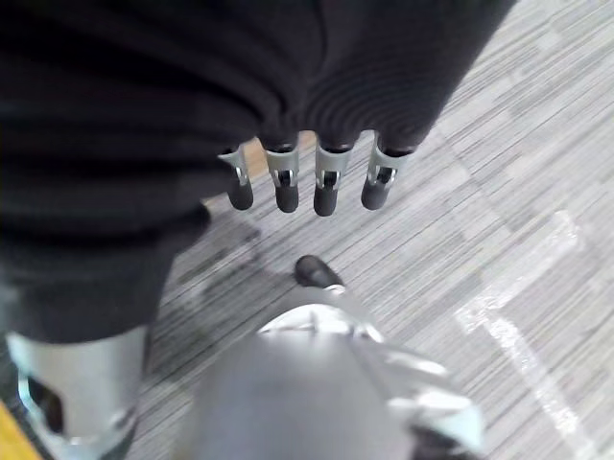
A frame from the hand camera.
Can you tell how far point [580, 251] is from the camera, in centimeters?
It's 65.3 cm away.

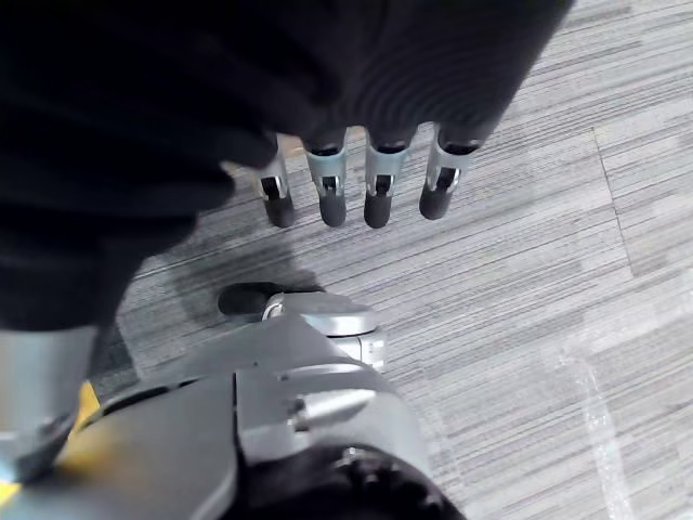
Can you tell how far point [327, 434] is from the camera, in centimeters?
It's 11.1 cm away.

